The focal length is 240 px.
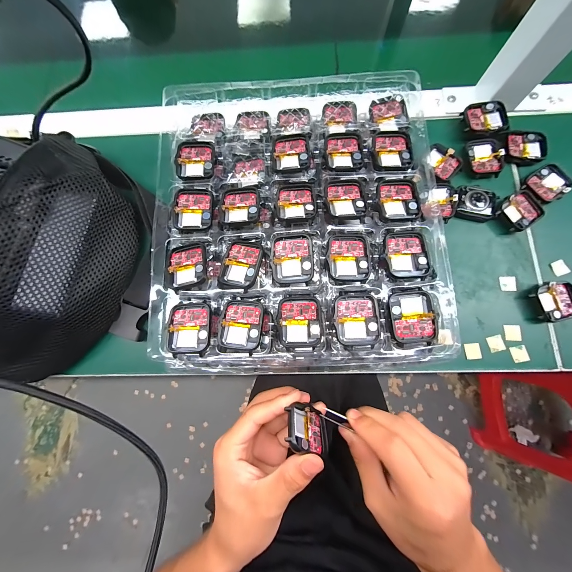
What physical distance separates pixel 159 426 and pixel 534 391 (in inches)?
57.24

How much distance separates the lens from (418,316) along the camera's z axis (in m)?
0.20

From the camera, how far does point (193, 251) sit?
22.7 cm

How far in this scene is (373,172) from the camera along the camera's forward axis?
0.772 ft

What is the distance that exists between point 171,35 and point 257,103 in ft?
2.89

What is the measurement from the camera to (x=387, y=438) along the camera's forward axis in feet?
0.58

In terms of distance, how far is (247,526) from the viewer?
18.9cm

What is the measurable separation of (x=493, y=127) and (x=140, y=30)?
1.14 metres

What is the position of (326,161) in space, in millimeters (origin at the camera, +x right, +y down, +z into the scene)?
(41, -124, 239)

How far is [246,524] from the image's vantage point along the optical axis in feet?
0.62

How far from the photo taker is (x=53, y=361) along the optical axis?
0.798 feet

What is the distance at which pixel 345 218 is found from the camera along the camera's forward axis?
0.22 meters

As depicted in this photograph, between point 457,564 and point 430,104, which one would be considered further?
point 430,104

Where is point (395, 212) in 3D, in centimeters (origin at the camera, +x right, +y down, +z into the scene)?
(10.3, -6.9, 22.7)

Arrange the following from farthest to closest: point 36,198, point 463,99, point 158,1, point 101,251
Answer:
point 158,1
point 463,99
point 101,251
point 36,198

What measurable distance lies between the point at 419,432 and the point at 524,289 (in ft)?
0.62

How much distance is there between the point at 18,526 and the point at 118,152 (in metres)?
1.33

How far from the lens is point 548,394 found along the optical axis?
911 millimetres

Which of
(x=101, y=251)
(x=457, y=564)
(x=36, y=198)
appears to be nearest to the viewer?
(x=457, y=564)

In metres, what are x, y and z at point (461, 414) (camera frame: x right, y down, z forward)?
(0.670, 0.493, 0.921)

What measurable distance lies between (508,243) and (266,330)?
0.28 meters

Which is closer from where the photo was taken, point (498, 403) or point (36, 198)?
point (36, 198)
